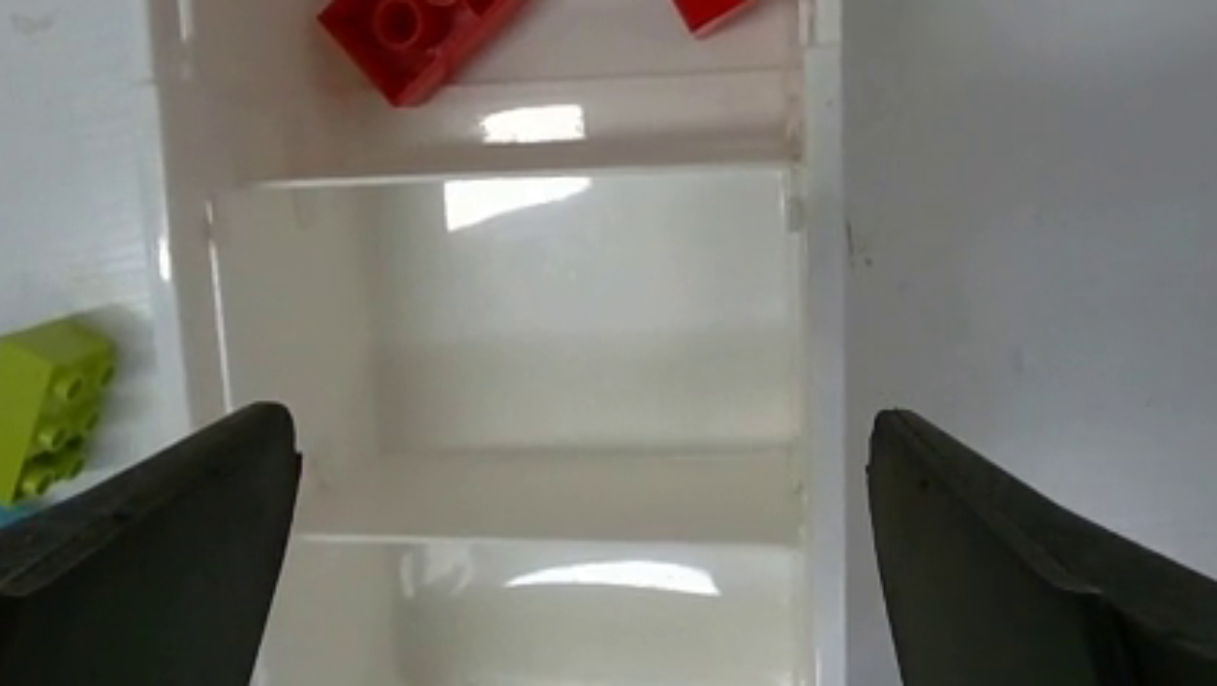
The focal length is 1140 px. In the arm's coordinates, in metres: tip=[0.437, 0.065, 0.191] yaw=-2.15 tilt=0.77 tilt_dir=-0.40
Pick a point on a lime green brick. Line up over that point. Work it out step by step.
Lime green brick: pixel (50, 370)
Spot straight below the gripper: (708, 287)
Gap right in the image ≈ -0.182 m
Gap up in the image ≈ -0.023 m
Image right, in the arm's axes = (cos(yaw), sin(yaw)) = (cos(-2.15), sin(-2.15)) = (-0.547, -0.837)
Image up, in the arm's axes = (-sin(yaw), cos(yaw)) = (0.837, -0.547)
Move = gap right · image right + gap up · image up = -0.182 · (-0.547, -0.837) + (-0.023) · (0.837, -0.547) = (0.080, 0.165) m
New position = tip + move = (0.437, 0.065) + (0.080, 0.165) = (0.517, 0.230) m
Length of the move = √(0.080² + 0.165²) = 0.183 m
Lined up before the move (within 0.02 m)? 0.183 ≥ 0.02, so no
